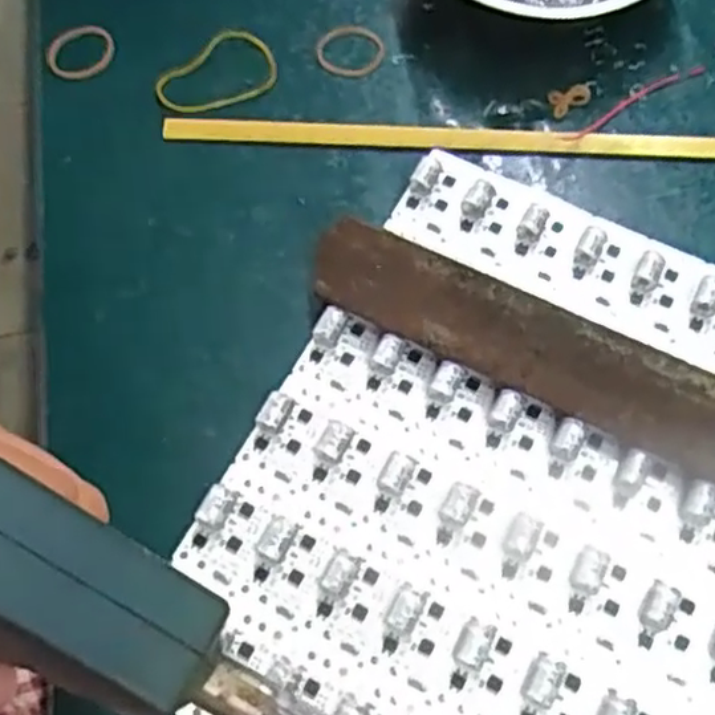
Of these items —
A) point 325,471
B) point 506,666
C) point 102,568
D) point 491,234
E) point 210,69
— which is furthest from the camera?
point 210,69

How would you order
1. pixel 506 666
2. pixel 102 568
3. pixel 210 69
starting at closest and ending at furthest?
1. pixel 102 568
2. pixel 506 666
3. pixel 210 69

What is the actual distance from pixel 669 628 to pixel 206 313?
0.213 m

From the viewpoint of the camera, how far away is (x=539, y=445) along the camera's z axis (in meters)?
0.309

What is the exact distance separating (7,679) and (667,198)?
0.293m

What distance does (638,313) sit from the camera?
32.7 cm

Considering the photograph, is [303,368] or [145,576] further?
[303,368]

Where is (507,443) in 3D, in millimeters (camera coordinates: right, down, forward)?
(57, 32, 311)

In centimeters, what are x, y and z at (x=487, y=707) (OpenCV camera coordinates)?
(4.3, 11.5, 27.6)

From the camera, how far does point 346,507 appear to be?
30.7 cm

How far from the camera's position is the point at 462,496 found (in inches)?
11.56

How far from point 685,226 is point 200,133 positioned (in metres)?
0.216

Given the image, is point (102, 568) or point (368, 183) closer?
point (102, 568)

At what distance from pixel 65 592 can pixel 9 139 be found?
129.7cm

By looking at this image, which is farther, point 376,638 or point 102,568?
point 376,638

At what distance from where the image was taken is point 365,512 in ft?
1.005

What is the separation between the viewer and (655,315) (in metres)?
0.326

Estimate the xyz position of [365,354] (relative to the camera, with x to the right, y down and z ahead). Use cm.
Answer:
(0.4, -0.1, 33.1)

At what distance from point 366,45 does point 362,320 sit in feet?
0.475

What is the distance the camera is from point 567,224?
1.133ft

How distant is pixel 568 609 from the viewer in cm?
28.5

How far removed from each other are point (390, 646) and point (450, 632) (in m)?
0.021

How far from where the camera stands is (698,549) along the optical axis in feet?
0.945
